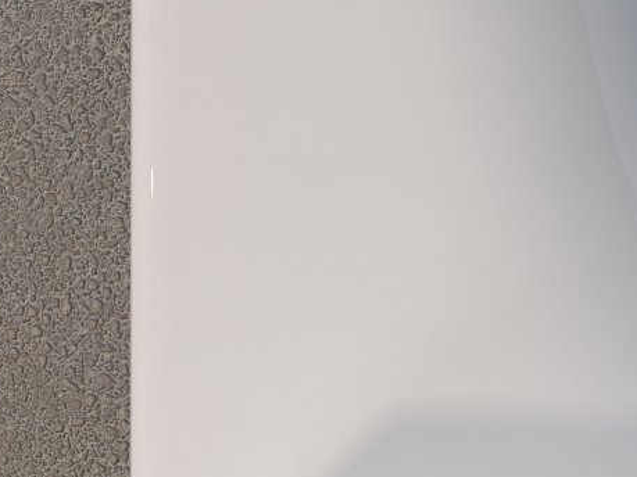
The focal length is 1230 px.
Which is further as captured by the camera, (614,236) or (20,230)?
(20,230)

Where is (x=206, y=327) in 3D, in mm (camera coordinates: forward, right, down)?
(457, -41, 33)

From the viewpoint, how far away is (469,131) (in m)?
0.46

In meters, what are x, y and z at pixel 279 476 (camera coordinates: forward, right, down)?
(0.45, -0.01, 0.09)

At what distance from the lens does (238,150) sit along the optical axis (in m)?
0.46

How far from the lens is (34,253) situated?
3.19ft

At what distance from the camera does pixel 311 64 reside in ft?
1.50

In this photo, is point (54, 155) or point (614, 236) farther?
point (54, 155)

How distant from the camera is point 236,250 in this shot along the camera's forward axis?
458mm

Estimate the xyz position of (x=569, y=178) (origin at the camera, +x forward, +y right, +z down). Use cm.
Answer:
(46, 10, -2)

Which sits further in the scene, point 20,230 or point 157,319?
point 20,230

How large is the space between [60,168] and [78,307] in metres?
0.11

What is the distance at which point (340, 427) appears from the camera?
45 cm

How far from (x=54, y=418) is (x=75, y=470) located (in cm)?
4

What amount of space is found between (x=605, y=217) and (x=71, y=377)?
60 cm

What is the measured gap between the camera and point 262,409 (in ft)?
1.49

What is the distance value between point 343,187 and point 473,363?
0.27 feet

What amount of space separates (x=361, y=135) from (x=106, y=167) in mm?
547

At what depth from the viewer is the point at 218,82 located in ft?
1.51

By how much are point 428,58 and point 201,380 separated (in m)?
0.15

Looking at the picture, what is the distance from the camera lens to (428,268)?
45 centimetres
